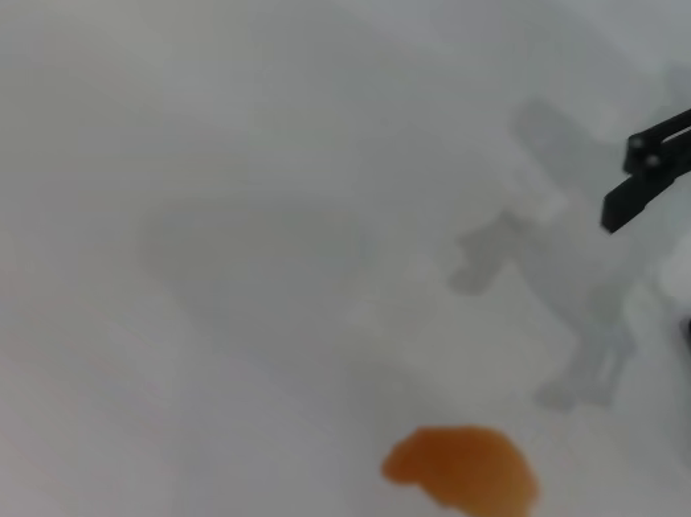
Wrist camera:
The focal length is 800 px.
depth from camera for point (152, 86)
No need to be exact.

About 39 centimeters.

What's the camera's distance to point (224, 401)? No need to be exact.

About 31 centimeters.

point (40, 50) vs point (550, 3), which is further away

Point (550, 3).

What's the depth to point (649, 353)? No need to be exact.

About 40 centimeters.

